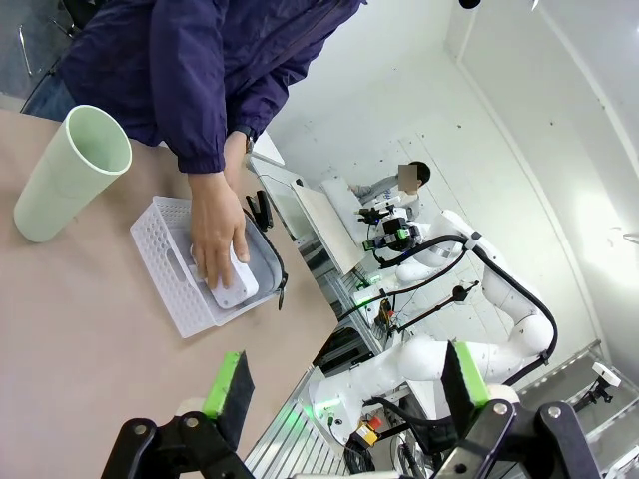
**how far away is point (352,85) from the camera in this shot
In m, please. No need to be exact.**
Approx. 2.8 m

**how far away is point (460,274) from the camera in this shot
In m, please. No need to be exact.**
Approx. 2.9 m

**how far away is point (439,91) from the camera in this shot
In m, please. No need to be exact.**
Approx. 2.9 m

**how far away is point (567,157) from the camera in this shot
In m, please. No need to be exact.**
Approx. 2.1 m

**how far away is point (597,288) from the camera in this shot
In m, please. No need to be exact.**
Approx. 2.4 m

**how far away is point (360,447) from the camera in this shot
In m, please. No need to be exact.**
Approx. 1.0 m

